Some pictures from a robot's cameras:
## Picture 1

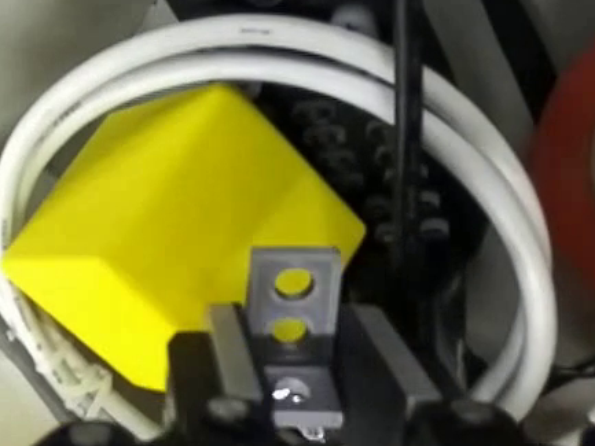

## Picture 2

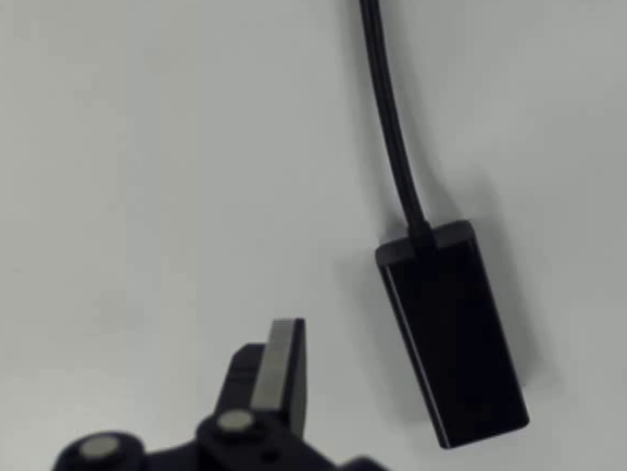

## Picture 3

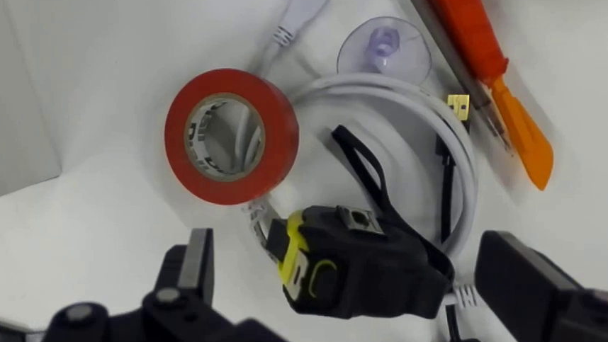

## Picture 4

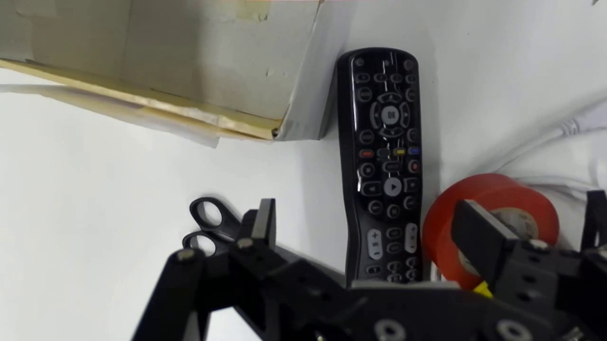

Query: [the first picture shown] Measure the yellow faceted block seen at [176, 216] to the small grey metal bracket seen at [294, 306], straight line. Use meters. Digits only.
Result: 0.029
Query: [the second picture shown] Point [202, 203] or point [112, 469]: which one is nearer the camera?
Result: point [112, 469]
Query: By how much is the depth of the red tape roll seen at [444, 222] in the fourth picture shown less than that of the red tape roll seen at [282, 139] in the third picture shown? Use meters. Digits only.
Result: 0.056
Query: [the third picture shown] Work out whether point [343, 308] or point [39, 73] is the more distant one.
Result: point [39, 73]
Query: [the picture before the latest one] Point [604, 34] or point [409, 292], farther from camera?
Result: point [604, 34]
